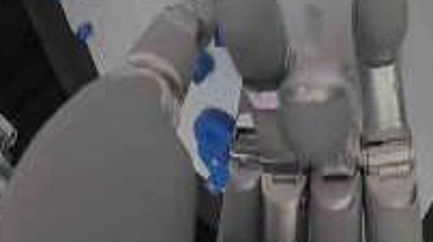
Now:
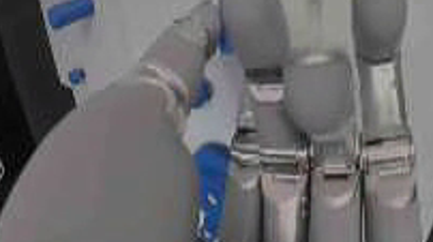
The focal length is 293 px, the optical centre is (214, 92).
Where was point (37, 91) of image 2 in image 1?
[51, 26]
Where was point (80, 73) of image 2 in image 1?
[88, 28]
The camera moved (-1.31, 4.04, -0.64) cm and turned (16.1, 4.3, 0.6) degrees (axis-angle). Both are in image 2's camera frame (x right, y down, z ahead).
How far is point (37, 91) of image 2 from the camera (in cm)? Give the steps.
Match in image 1: (51, 26)
Lens distortion: too large to triangulate
Depth ≈ 45.0 cm
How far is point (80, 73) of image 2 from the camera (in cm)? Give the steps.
Match in image 1: (88, 28)
Lens distortion: too large to triangulate
Depth ≈ 26.4 cm
